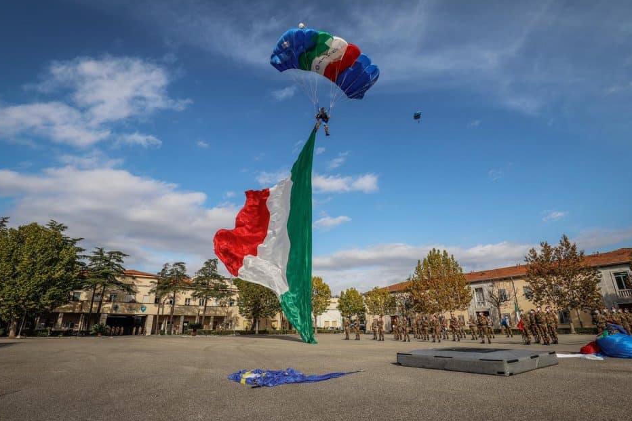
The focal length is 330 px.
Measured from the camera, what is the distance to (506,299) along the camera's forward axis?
4295 centimetres

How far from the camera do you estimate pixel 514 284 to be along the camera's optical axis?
43.7m

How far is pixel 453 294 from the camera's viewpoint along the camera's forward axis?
124 ft

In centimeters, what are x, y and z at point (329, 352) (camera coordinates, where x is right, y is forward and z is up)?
(66, 1560, -667)

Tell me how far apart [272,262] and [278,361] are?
3.99 meters

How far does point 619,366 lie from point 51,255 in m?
43.0

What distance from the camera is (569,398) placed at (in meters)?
5.62

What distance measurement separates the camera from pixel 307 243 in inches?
552

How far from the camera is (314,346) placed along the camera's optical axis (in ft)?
68.8

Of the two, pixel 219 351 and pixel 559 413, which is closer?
pixel 559 413

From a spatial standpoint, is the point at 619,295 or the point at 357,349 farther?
the point at 619,295

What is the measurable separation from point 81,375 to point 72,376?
7.8 inches

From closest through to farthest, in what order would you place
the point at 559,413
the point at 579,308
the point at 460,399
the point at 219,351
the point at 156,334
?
the point at 559,413, the point at 460,399, the point at 219,351, the point at 579,308, the point at 156,334

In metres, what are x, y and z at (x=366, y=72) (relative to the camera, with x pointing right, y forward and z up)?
(2.16, 14.15, 5.89)

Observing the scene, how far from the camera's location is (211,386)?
7550mm

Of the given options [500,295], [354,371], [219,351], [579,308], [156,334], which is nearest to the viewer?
[354,371]

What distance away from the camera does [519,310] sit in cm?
4204

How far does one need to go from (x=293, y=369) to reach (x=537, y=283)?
34633mm

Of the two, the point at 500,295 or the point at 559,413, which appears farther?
the point at 500,295

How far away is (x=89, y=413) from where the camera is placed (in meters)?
5.34

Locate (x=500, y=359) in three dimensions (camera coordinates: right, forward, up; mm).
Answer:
(4487, 8073, -3634)

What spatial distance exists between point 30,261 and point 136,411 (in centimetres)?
3617

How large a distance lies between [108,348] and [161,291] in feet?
113
